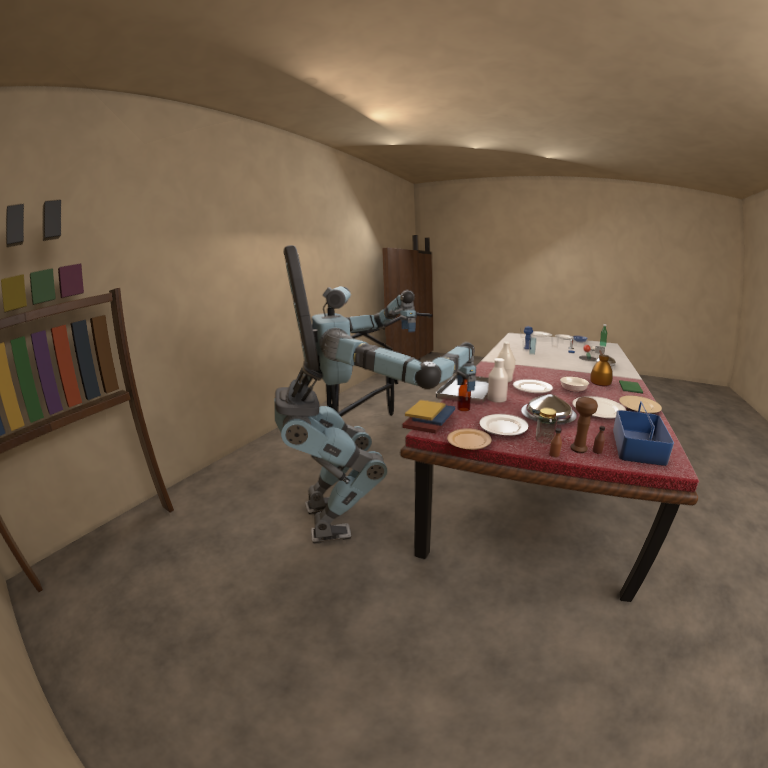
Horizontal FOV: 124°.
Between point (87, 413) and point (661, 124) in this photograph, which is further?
point (661, 124)

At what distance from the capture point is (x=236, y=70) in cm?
159.3

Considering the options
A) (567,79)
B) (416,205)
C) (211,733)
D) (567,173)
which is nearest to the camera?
(211,733)

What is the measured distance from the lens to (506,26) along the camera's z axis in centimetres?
121.7

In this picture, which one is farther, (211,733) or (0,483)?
(0,483)

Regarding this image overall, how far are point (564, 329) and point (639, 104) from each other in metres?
3.68

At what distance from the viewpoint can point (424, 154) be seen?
3.87m

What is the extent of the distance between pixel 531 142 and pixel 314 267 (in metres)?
2.88

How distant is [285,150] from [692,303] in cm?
582.6

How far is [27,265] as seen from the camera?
1.23 m

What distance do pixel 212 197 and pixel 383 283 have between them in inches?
116.09

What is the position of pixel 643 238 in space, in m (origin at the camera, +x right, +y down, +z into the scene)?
(3.855, -2.162, 3.974)

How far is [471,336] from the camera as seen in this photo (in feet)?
19.07

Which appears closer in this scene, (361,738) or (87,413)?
(361,738)

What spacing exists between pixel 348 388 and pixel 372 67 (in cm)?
355.1

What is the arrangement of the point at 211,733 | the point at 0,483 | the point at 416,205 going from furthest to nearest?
the point at 416,205, the point at 0,483, the point at 211,733

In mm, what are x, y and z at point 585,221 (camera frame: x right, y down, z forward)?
(3028, -2442, 4350)

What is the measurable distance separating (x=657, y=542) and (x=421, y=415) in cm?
121.7

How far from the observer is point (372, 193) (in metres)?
4.38

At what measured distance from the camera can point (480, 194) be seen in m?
4.99

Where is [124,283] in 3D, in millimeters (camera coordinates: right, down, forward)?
(-1736, -672, 1866)

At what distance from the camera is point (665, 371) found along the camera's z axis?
4341mm

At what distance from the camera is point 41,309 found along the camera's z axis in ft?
3.91
